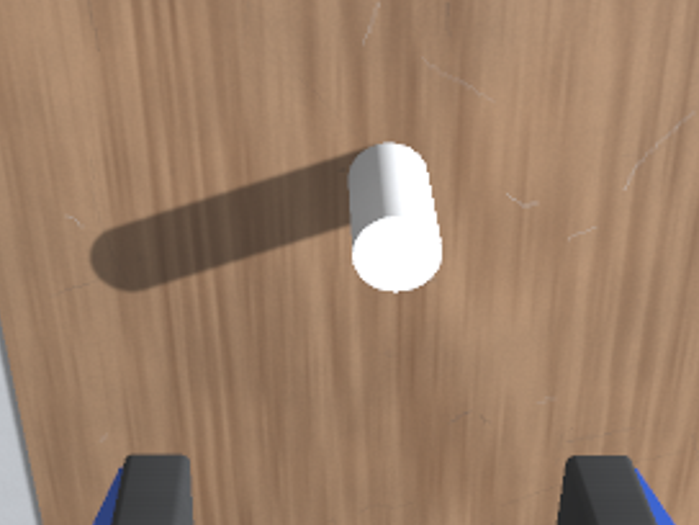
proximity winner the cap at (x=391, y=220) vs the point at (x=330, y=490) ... The cap at (x=391, y=220)
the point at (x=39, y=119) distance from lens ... 19.9cm
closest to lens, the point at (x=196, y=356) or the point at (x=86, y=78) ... The point at (x=86, y=78)
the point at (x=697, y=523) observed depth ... 26.3cm
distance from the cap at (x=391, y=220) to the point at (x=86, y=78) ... 6.5cm
